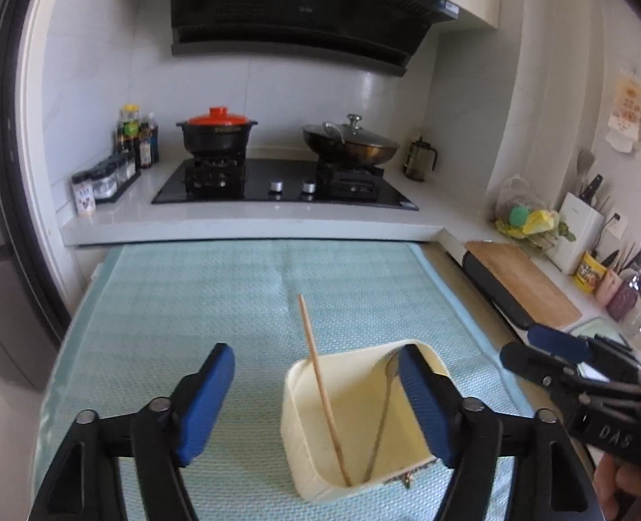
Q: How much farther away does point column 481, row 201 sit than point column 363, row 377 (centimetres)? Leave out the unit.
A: 56.3
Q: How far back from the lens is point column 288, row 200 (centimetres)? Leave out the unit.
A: 71.6
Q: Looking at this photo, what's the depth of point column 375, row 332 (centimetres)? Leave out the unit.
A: 46.4
